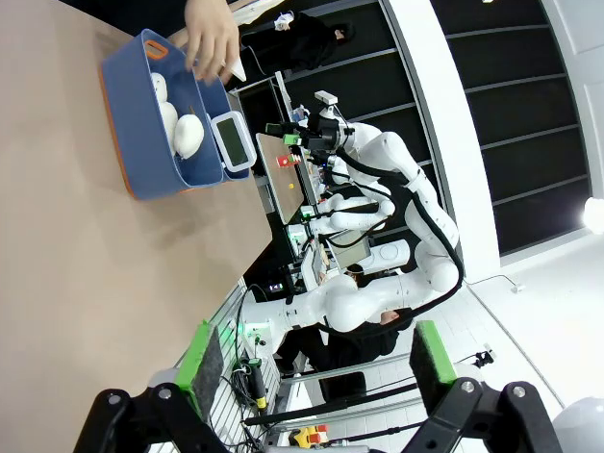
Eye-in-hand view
The camera sees the point at (264,233) at a depth of 118.7 cm.
In camera coordinates, the point at (293,303) has a depth of 112.3 cm.
In the real scene, the point at (264,233) and the point at (450,157) are separated by 353.4 cm, point to point.
